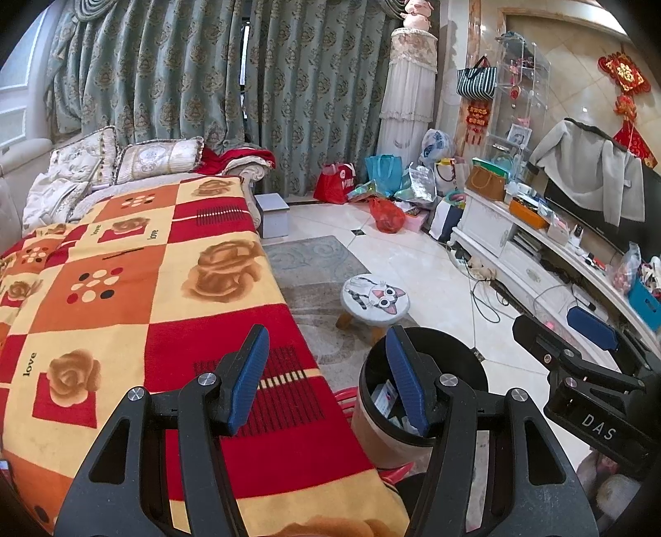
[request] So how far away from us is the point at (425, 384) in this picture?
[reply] 7 cm
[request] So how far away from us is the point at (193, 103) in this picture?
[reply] 132 cm
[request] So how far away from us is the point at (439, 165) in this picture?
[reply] 176 cm
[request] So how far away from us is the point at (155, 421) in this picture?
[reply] 6 cm
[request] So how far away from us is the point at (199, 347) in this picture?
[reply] 31 cm
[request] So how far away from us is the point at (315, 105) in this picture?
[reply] 184 cm
